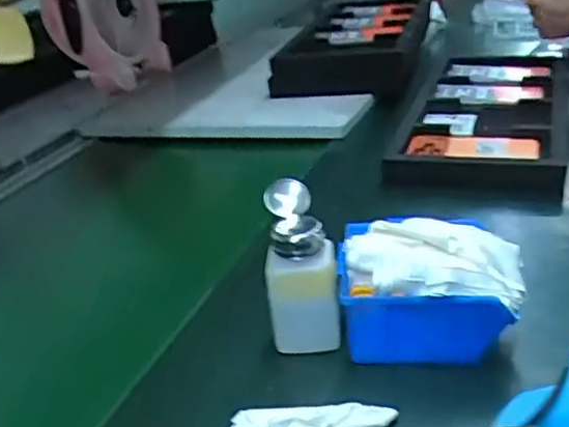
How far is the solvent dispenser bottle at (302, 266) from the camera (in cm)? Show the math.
Opposite edges: (293, 177), (304, 354)
Real span ≈ 13.8 cm
Span in the image = √((304 − 293)² + (354 − 177)²) = 177 px
Focal length ≈ 660 px
Depth = focal length × real span ÷ span in the image = 660 × 13.8 ÷ 177 = 51.5 cm
